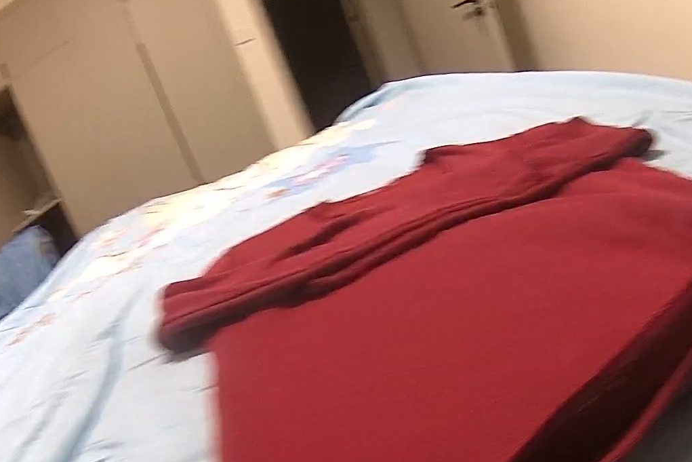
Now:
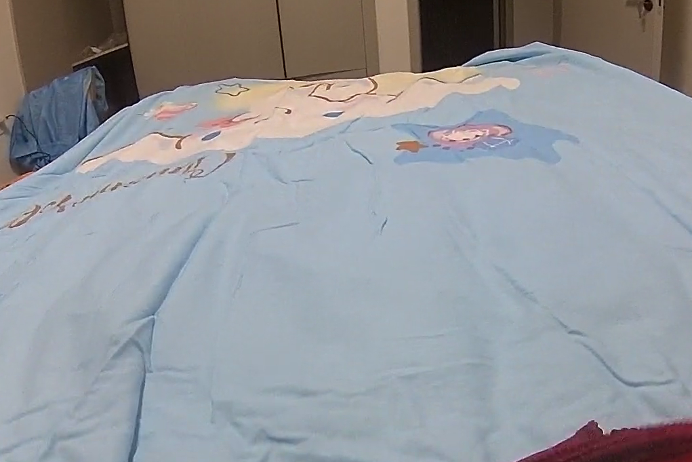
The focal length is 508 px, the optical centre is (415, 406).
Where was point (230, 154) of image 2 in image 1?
[161, 246]
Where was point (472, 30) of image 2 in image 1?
[355, 90]
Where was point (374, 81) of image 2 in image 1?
[262, 162]
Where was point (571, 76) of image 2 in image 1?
[408, 98]
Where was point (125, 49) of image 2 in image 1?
[57, 204]
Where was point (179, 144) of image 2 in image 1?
[122, 257]
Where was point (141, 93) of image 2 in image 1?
[80, 235]
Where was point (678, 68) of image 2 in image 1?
[531, 54]
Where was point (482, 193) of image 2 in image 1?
[316, 198]
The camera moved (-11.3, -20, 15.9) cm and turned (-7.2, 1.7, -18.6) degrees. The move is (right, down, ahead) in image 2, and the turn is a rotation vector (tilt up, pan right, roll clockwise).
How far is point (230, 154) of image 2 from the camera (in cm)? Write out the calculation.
In image 1: (161, 246)
Lens distortion: too large to triangulate
Estimated depth ≈ 69.3 cm
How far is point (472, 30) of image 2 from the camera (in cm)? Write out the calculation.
In image 1: (355, 90)
Lens distortion: too large to triangulate
Estimated depth ≈ 330.5 cm
